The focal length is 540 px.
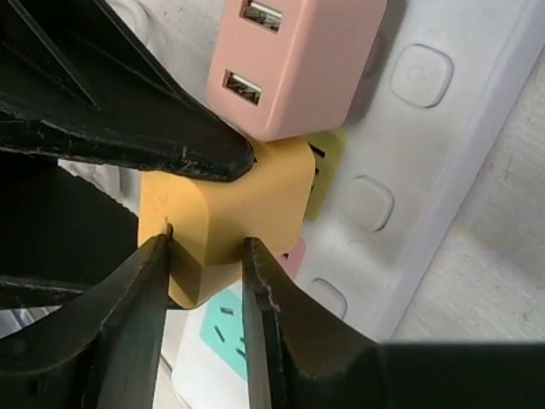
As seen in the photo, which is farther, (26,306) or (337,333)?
(26,306)

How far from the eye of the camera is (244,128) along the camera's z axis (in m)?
0.134

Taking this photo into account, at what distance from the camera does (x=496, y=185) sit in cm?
17.4

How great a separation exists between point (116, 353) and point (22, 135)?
0.200ft

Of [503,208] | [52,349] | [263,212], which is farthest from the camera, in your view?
[503,208]

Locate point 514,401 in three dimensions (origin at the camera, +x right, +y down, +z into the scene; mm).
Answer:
(14, 12, 34)

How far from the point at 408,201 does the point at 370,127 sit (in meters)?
0.024

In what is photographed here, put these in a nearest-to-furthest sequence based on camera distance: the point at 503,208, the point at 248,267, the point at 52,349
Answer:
the point at 52,349
the point at 248,267
the point at 503,208

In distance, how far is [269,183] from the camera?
141 mm

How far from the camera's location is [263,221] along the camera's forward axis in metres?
0.148

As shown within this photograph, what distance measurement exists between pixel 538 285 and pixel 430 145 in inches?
2.36

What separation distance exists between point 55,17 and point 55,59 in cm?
2.8

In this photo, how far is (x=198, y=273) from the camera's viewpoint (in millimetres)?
140

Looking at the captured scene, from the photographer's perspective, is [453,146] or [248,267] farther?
[453,146]

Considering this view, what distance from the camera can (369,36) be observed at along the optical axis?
0.451 feet

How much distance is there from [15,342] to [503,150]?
148mm

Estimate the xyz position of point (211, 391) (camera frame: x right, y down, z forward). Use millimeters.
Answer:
(-28, 85, 244)

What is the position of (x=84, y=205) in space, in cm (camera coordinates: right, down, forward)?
(-6.3, 0.0, 17.7)

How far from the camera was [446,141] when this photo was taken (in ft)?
0.491

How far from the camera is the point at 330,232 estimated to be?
18.1cm

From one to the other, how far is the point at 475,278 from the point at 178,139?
11.4 cm

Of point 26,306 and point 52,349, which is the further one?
point 26,306

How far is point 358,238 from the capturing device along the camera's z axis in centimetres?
17.5
